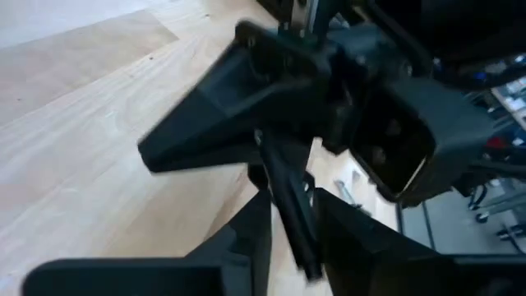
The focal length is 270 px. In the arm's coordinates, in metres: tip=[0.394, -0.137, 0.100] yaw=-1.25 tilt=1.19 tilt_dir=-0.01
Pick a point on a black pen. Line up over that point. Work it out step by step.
Black pen: at (283, 181)
Where the gripper would land: (179, 265)
Error right in the picture ≈ -0.010 m (as if seen from straight overhead; perspective puts the point's pixel right of the landing spot)
Error up in the picture ≈ -0.002 m
Picture right, in the arm's axes = (cos(yaw), sin(yaw)) = (cos(-1.25), sin(-1.25)) = (0.315, -0.949)
Picture up, in the arm's axes = (-sin(yaw), cos(yaw)) = (0.949, 0.315)
Move = error right * picture right + error up * picture up = -0.010 * (0.315, -0.949) + (-0.002) * (0.949, 0.315) = (-0.005, 0.009) m
Goal = tip + move = (0.394, -0.137) + (-0.005, 0.009) = (0.389, -0.128) m
Distance to move = sqrt((-0.005)^2 + 0.009^2) = 0.010 m
Already lined up (within 0.02 m)? 0.010 < 0.02, so yes
